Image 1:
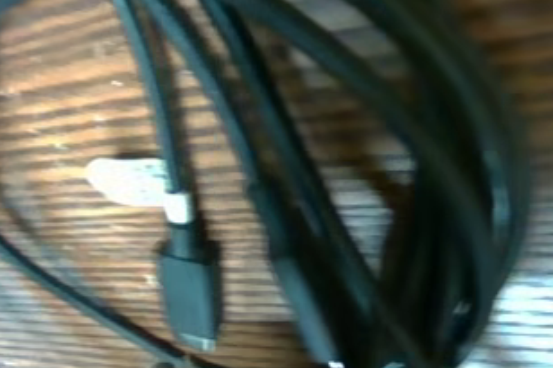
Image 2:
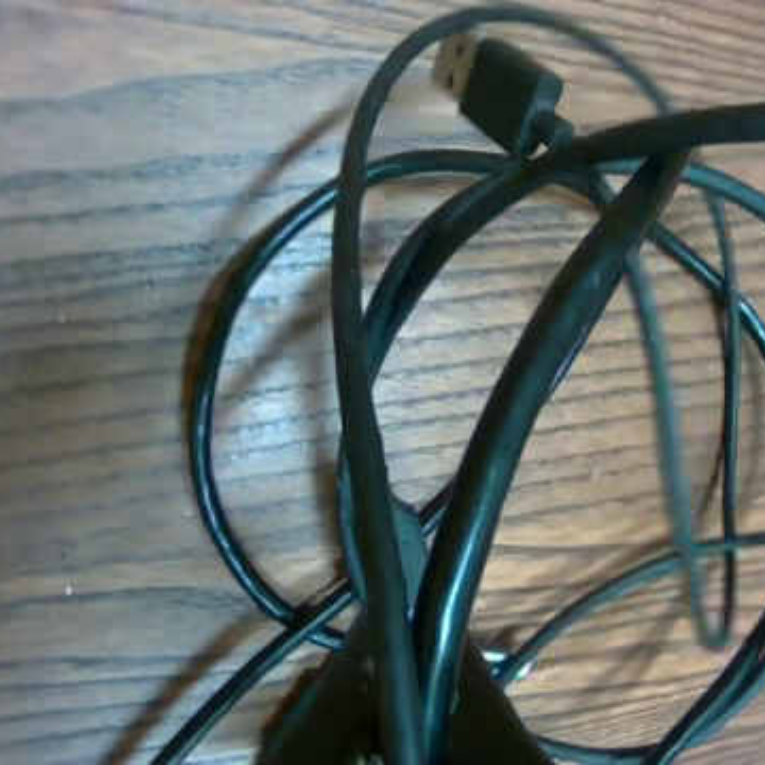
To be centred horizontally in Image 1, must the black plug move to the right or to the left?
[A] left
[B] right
B

